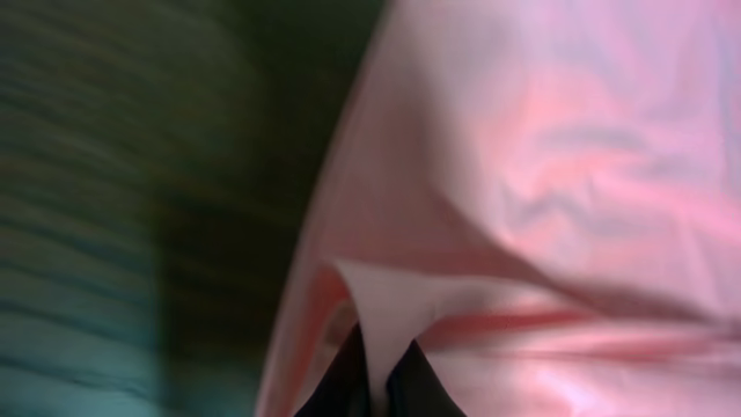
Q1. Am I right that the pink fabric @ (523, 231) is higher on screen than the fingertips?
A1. yes

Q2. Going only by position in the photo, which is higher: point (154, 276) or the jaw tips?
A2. point (154, 276)

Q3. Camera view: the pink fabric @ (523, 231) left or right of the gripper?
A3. right

